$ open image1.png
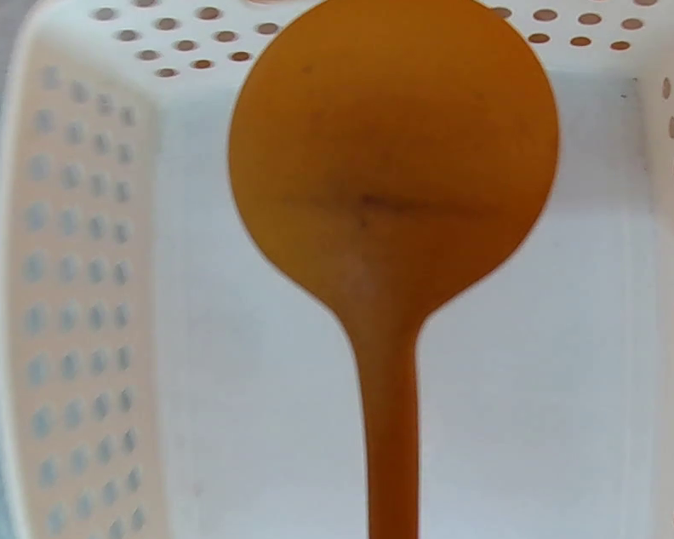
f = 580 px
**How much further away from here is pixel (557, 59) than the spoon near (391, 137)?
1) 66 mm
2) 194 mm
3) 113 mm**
3

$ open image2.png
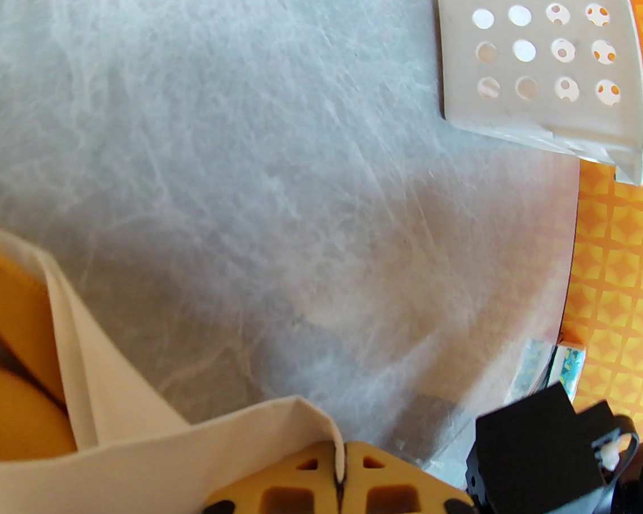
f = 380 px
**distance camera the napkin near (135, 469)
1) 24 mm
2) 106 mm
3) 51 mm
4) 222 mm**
3

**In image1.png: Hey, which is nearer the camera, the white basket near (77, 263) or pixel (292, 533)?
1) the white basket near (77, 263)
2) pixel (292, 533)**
1

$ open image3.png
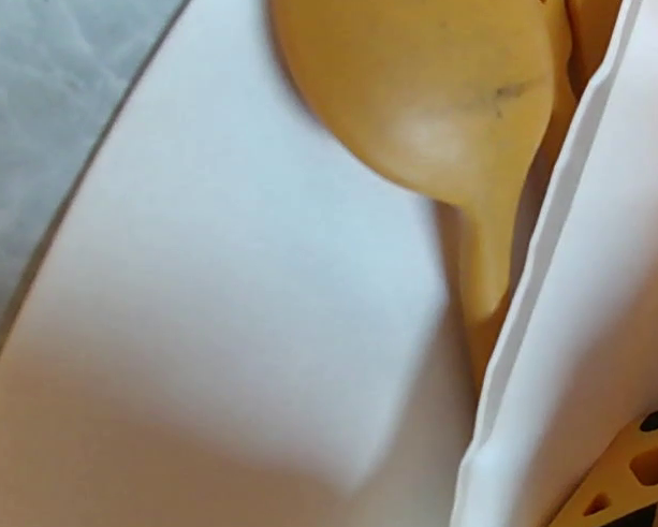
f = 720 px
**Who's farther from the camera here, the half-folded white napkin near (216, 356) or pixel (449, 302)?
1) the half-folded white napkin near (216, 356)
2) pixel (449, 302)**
2

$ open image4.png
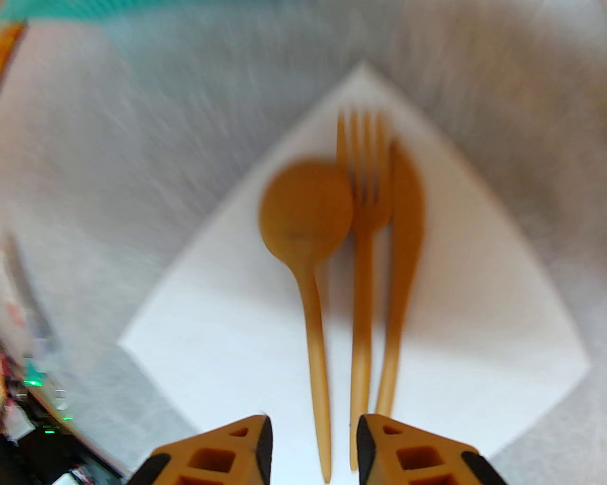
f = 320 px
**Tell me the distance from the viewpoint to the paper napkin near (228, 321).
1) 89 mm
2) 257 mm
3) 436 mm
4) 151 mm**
4

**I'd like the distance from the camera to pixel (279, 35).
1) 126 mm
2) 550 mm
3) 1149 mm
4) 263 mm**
1

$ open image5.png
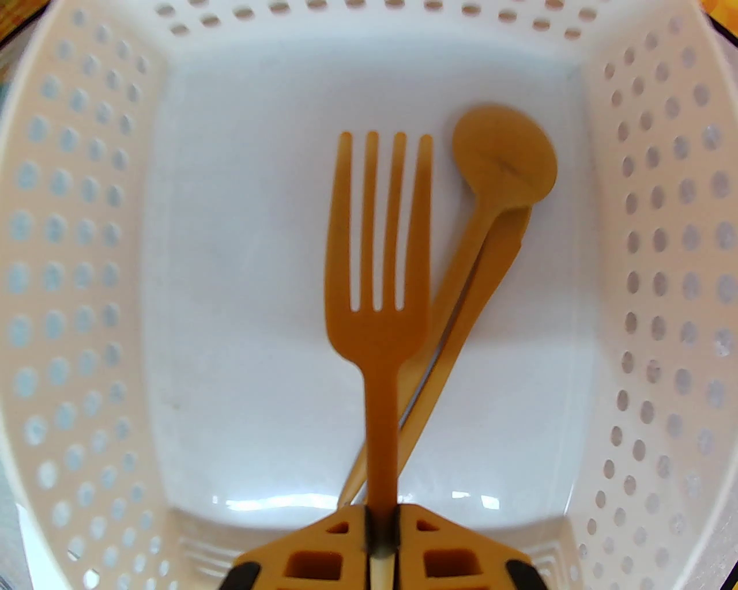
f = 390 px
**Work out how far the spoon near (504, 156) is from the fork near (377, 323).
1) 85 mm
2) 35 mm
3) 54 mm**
1

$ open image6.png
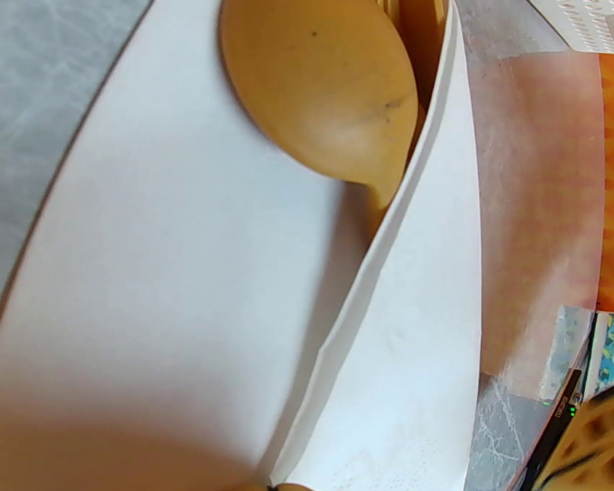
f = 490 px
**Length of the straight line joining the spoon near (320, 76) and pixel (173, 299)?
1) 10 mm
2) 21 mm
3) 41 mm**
3

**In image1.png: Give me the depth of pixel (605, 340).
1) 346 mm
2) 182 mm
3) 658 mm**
2

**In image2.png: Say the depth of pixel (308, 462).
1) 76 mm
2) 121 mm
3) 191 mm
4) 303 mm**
1

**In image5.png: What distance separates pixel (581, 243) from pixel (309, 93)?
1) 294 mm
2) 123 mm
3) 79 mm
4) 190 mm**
2

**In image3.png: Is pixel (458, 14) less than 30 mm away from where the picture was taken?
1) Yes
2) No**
2

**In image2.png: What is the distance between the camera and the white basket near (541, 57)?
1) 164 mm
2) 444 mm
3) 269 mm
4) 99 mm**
4

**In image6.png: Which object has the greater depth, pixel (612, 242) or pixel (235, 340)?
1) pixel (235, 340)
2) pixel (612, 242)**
2

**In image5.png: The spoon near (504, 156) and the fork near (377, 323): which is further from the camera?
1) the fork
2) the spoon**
2

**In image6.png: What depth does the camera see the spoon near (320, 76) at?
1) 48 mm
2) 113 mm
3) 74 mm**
3

